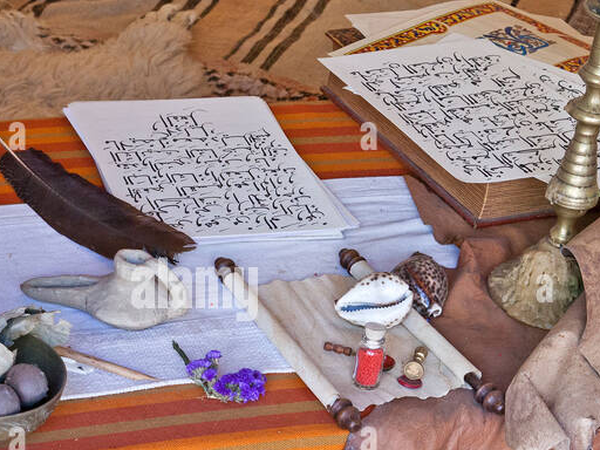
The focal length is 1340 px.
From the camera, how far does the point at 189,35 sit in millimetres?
3507

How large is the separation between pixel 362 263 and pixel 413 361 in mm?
220

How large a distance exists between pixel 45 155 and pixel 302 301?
0.50m

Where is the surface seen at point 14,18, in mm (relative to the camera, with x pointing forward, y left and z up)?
(3510, 747, 541)

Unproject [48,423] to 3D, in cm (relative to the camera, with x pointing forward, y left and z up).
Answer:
(147, 28, -22)

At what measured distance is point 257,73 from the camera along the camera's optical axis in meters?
3.39

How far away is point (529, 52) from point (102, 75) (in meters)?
1.18

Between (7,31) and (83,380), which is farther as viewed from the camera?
(7,31)

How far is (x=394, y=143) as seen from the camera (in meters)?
2.12

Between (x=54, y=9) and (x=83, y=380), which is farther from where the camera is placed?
(x=54, y=9)

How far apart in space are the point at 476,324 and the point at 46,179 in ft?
2.09

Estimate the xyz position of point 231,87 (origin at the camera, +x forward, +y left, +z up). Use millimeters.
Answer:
(3321, 170, 336)

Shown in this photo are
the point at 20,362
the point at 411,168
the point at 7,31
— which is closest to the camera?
the point at 20,362

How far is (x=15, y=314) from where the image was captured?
152 cm

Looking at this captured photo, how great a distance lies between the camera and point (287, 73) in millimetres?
3403

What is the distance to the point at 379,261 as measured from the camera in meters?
1.85

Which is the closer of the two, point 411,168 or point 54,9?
point 411,168

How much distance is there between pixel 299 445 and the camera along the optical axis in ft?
4.96

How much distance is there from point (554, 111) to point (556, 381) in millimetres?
726

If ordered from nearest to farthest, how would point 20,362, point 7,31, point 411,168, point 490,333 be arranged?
point 20,362 < point 490,333 < point 411,168 < point 7,31

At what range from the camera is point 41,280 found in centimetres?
168

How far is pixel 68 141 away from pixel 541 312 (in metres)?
0.79

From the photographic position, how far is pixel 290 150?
2092 mm
